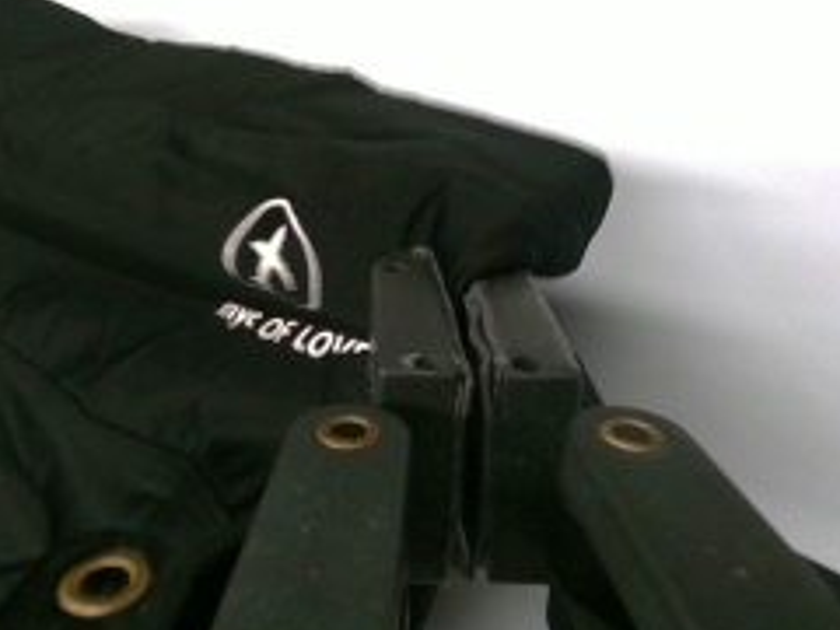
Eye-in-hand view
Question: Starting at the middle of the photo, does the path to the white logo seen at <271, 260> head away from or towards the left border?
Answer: towards

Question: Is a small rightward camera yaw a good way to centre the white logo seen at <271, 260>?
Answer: no

